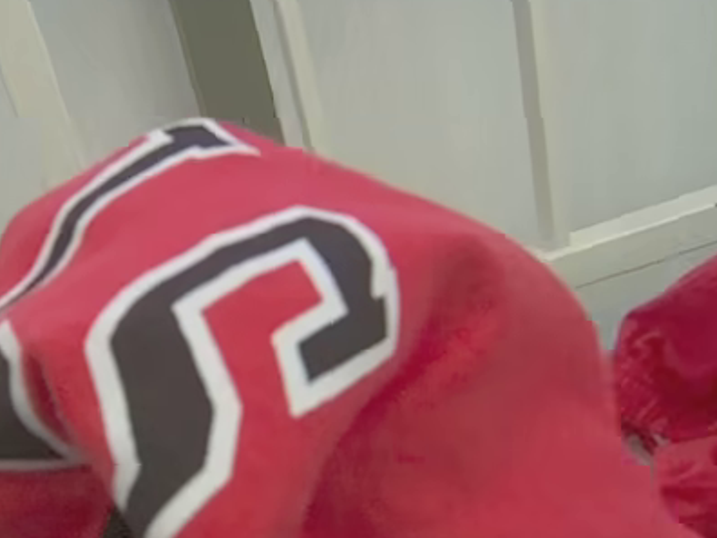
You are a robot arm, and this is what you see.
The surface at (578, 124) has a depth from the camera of 1.05 metres.
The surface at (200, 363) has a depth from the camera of 0.08 metres.
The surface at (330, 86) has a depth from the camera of 0.96 metres.
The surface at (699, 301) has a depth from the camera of 0.31 metres.
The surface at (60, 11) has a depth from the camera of 0.89 metres.
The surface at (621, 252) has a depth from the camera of 0.85 metres.
